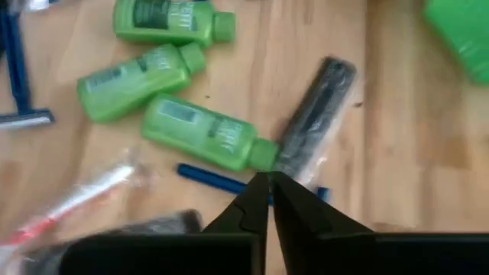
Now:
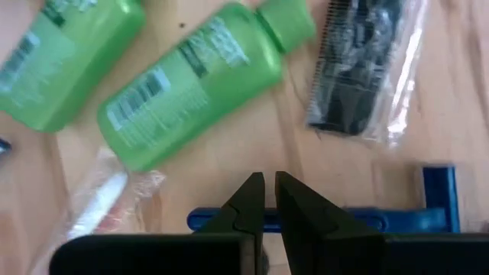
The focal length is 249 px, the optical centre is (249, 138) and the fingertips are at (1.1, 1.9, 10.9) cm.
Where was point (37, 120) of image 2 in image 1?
[97, 112]
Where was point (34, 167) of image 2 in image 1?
[63, 140]
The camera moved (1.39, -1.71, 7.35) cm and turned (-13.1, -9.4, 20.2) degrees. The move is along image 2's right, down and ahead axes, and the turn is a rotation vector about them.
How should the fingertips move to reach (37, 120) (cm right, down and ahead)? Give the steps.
Same point in image 1: (97, 112)
Lens distortion: small
Without the rotation = (97, 112) rotated by (13.1, 9.4, -20.2) degrees = (136, 103)
Shift in x = 136 − 37 = 99 px
Pixels from centre = 136 − 249 = -113 px
Depth = (focal length × move right − pixels from centre × move ahead) / shift = (249 × 1.39 − (-113) × 7.35) / 99 = (346.11 − (-830.55)) / 99 = 1176.66 / 99 = 11.9 cm
Right of the camera ≈ -10.3 cm
Down from the camera ≈ -0.9 cm
From the fingertips = (right, down, depth) − fingertips = (-10.3, -0.9, 11.9) − (1.1, 1.9, 10.9) = (-11.4, -2.8, 1.0) cm
Between the fingers? no
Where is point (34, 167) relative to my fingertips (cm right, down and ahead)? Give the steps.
Same point in image 1: (63, 140)
Lens distortion: small
Without the rotation = (63, 140) rotated by (13.1, 9.4, -20.2) degrees = (121, 138)
Shift in x = 121 − 34 = 87 px
Pixels from centre = 121 − 249 = -128 px
Depth = (focal length × move right − pixels from centre × move ahead) / shift = (249 × 1.39 − (-128) × 7.35) / 87 = (346.11 − (-940.8)) / 87 = 1286.91 / 87 = 14.8 cm
Right of the camera = (x − centre x) × depth / focal length = (34 − 249) × 14.8 / 249 = -12.8 cm
Down from the camera = (y − centre y) × depth / focal length = (167 − 138) × 14.8 / 249 = 1.7 cm
From the fingertips = (right, down, depth) − fingertips = (-12.8, 1.7, 14.8) − (1.1, 1.9, 10.9) = (-13.9, -0.2, 3.9) cm
Between the fingers? no
